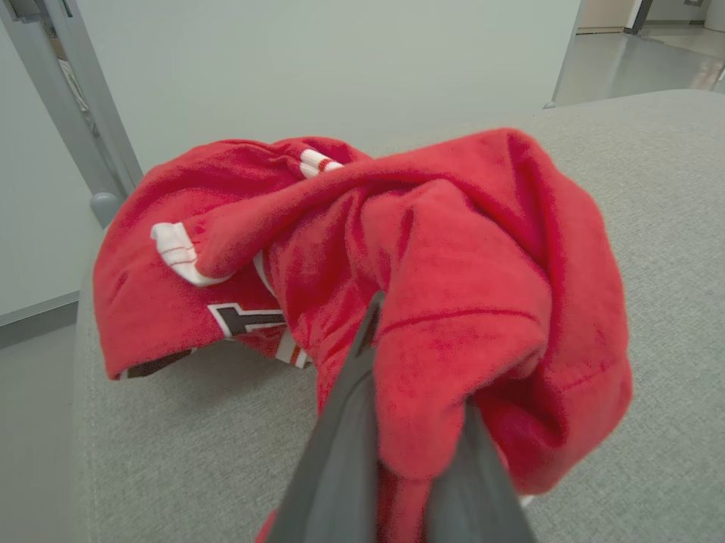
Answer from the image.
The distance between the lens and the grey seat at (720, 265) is 0.271 m.
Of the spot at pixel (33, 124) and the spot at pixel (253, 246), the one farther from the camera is the spot at pixel (33, 124).
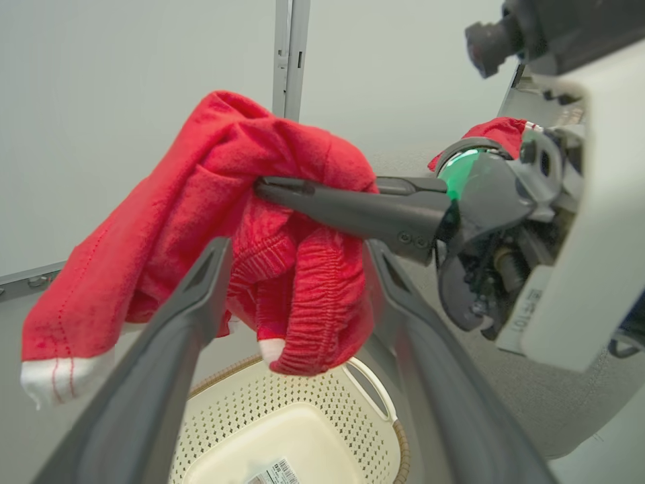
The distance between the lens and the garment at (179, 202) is 0.127 m.
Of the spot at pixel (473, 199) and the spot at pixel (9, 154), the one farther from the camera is the spot at pixel (9, 154).
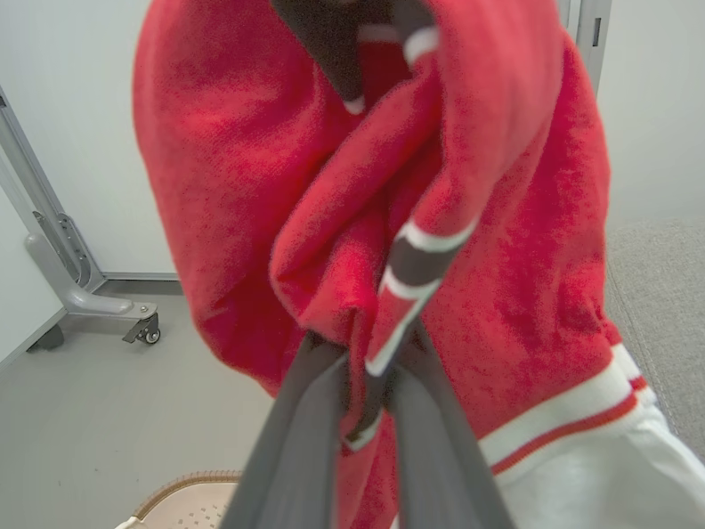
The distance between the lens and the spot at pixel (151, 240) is 0.947 m.
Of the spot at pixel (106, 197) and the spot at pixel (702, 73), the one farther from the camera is the spot at pixel (106, 197).
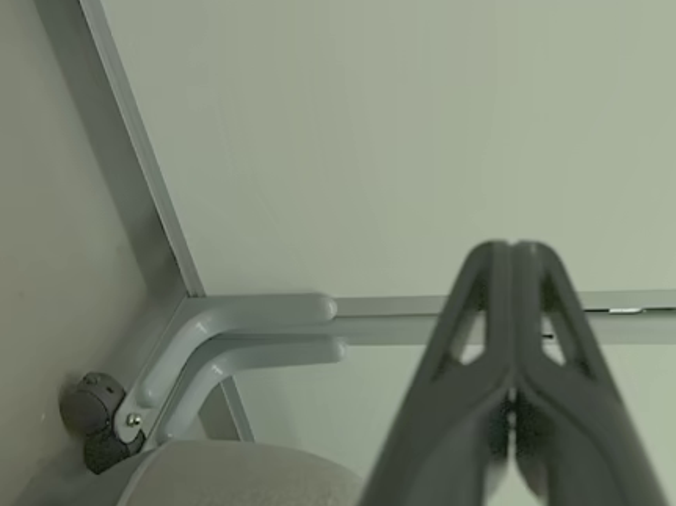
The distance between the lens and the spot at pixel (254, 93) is 0.805 m.
